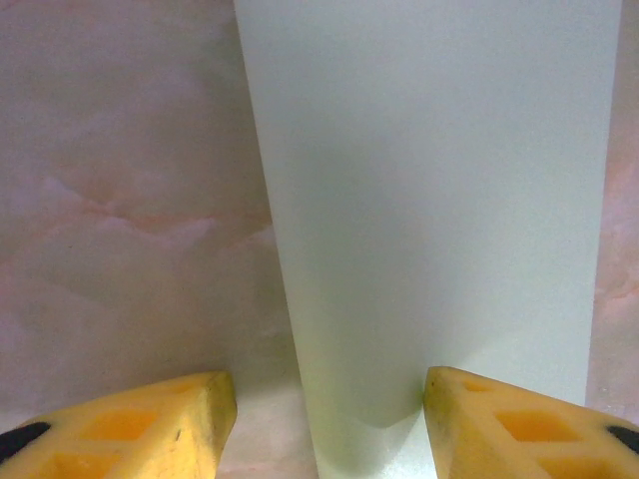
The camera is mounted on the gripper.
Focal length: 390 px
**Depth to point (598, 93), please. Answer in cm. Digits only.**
9.7

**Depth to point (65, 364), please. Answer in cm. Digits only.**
8.0

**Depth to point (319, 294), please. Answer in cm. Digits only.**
9.1

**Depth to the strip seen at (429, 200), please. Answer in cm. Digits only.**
9.2

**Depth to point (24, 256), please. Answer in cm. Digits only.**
7.3

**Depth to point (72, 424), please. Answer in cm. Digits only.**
6.5

